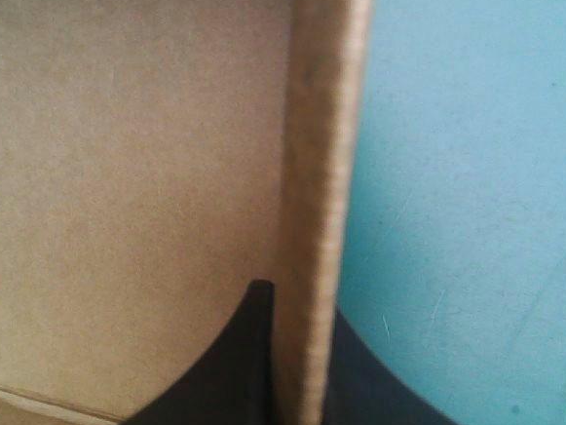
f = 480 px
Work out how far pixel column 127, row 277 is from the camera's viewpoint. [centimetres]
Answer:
Around 18.5 cm
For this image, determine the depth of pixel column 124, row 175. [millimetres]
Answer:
Around 177 mm
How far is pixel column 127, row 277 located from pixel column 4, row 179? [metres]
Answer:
Around 0.059 m
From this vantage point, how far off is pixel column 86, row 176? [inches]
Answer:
Around 7.0 in
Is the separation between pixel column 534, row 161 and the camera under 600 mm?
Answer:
Yep
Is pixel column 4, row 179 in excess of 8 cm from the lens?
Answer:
Yep
